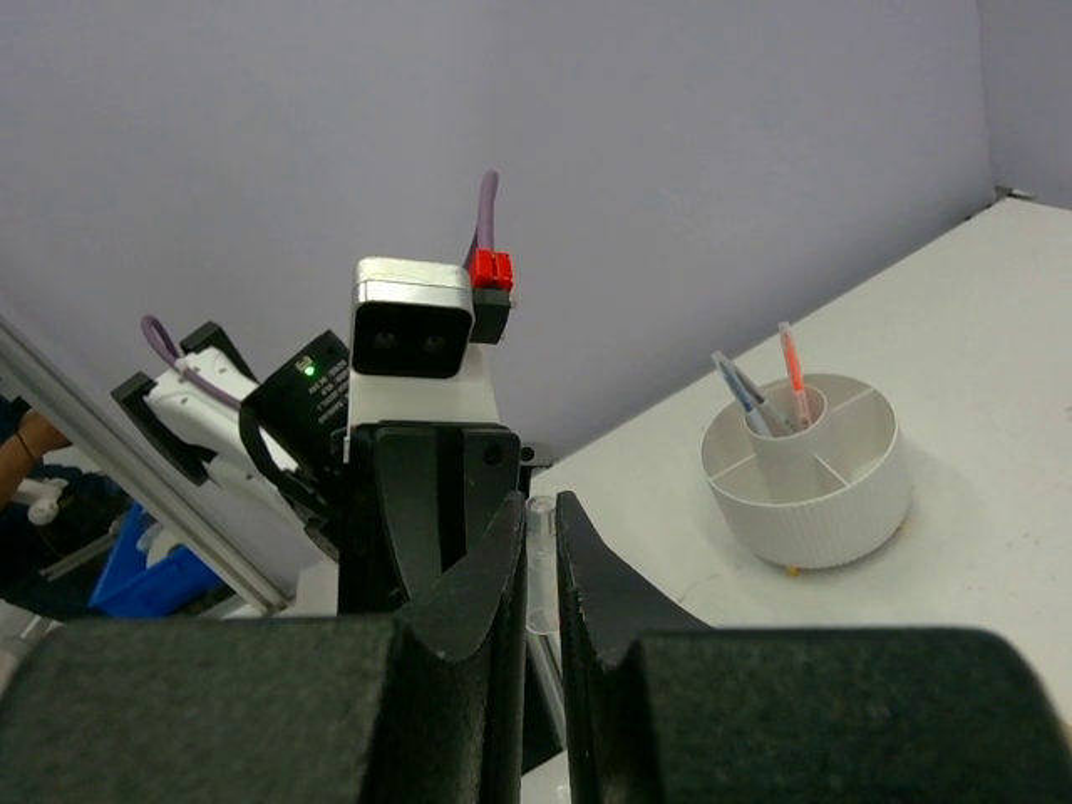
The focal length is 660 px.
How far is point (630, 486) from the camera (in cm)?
69.5
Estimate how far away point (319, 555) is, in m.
0.824
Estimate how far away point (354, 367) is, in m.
0.244
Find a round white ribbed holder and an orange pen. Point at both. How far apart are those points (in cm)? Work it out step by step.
Round white ribbed holder: pixel (794, 523), depth ~ 46.8 cm
Orange pen: pixel (783, 327), depth ~ 50.3 cm
Offset in the image plane ~ 14.4 cm
Depth offset = 50.3 - 46.8 = 3.5 cm
Distance = sqrt(offset in the image plane**2 + depth offset**2) = sqrt(14.4**2 + 3.5**2) = 14.8 cm
